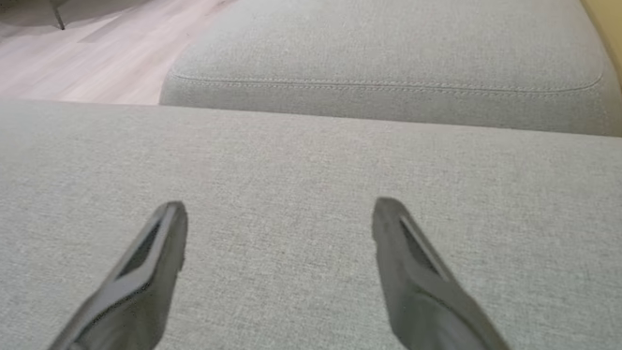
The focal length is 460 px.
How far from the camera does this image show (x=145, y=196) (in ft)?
1.02

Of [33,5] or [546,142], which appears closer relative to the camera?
[546,142]

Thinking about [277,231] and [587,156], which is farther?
[587,156]

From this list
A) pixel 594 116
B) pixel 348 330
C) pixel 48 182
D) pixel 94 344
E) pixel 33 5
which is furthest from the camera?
pixel 33 5

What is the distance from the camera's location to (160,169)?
0.34m

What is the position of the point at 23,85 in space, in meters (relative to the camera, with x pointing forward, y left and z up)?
(1.496, 0.984, 0.308)

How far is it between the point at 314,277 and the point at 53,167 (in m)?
0.25

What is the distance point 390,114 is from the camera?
0.53 m

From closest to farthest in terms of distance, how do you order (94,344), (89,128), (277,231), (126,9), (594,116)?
(94,344)
(277,231)
(89,128)
(594,116)
(126,9)

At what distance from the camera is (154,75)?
1.47m

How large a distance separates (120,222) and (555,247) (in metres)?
0.25

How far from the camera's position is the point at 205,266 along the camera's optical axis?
0.825 ft

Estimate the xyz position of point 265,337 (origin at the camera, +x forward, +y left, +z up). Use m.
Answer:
(0.214, 0.021, -0.076)

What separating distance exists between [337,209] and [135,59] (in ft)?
4.97

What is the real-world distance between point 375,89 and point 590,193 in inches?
11.11

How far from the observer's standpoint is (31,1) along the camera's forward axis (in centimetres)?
248.2

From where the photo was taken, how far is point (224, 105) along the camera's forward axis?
57.9cm

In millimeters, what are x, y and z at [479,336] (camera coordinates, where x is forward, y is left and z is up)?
(74, -26, -25)

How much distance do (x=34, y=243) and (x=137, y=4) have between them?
219.7cm

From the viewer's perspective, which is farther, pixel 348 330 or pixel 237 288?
pixel 237 288

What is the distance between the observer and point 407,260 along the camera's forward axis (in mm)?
90

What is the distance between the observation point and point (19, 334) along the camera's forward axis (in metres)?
0.23

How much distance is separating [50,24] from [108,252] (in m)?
2.21
